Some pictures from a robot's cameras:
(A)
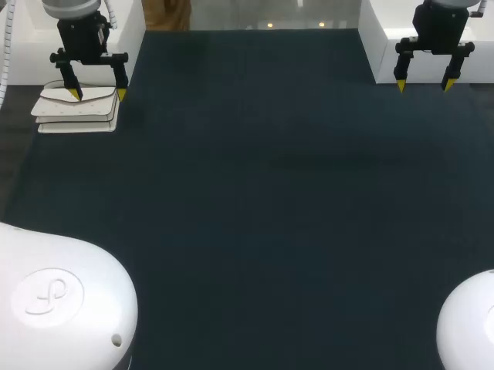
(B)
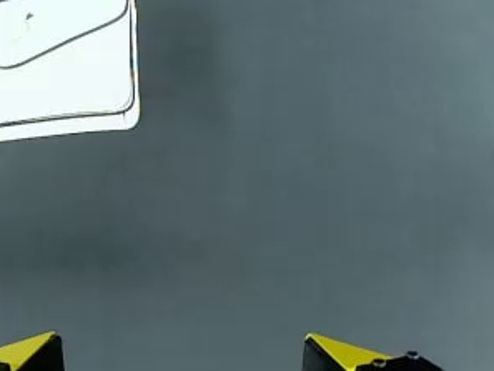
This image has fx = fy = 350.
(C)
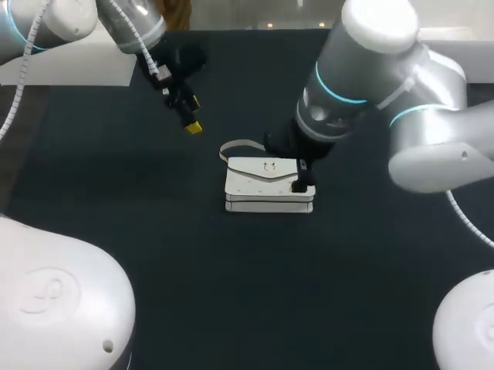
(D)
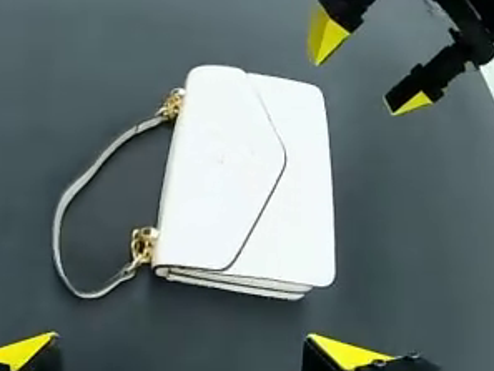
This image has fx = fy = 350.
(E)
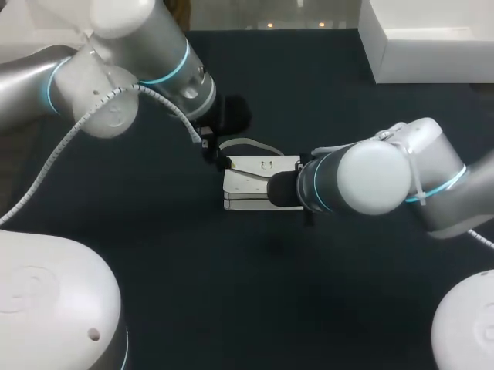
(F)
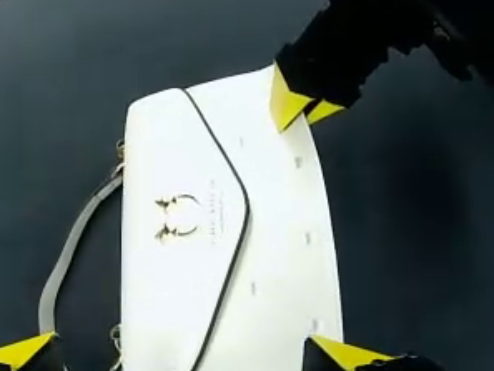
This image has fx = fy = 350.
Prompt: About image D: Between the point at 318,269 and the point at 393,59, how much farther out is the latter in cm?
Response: Something like 29.8 centimetres.

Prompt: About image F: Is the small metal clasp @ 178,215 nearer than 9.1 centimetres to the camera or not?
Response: No.

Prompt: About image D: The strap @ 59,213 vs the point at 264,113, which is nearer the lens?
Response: The strap @ 59,213, it seems.

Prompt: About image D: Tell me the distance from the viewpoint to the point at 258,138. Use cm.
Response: It's roughly 30.2 centimetres from the lens.

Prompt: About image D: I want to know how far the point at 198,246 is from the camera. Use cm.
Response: Close to 24.6 centimetres.

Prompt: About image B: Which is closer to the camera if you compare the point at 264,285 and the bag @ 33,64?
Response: The bag @ 33,64 is in front.

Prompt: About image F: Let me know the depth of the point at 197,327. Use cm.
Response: Approximately 18.6 centimetres.

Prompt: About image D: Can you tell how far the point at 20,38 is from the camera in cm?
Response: It's 35.4 centimetres away.

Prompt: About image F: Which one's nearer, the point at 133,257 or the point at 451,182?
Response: The point at 133,257.

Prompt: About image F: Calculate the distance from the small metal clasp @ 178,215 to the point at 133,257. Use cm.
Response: I'd say 3.9 centimetres.

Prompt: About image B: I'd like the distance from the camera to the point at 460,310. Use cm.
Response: About 36.4 centimetres.

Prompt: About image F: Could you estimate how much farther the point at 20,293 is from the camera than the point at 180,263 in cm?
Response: Around 6.1 centimetres deeper.

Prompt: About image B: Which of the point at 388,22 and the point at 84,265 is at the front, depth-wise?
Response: The point at 84,265 sits closer.

